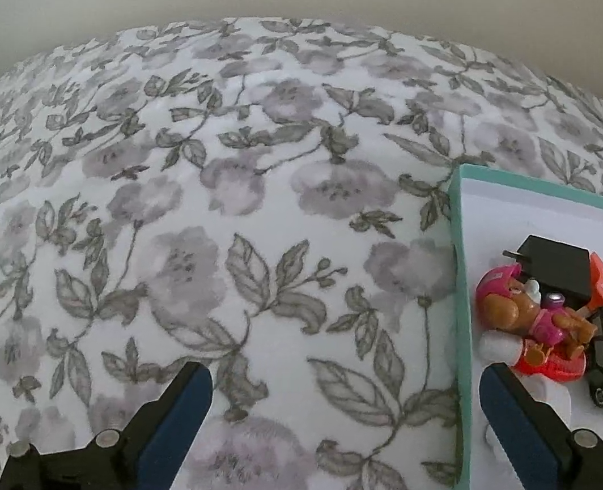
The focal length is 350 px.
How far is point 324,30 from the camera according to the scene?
384 mm

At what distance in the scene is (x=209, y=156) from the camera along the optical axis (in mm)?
278

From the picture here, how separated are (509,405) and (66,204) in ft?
1.12

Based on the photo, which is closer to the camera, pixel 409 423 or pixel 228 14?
pixel 409 423

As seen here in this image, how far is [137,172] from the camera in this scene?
27.5cm

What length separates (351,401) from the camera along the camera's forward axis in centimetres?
18.2

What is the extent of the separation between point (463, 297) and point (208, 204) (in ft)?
0.61

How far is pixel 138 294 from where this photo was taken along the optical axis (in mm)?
221

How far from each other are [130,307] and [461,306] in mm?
214

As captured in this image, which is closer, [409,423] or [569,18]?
[409,423]

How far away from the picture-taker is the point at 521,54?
1.234ft

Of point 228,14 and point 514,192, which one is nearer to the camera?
point 514,192

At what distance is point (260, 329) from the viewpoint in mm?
206

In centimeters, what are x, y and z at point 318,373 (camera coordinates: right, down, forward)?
(0.9, 7.4, 19.1)

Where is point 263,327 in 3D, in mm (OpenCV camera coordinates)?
(-23, 49, 206)

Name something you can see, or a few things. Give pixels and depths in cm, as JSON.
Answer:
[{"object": "tray", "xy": [464, 332], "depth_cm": 17.7}]

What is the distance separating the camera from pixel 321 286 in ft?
0.71

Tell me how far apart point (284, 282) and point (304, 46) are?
0.29 m
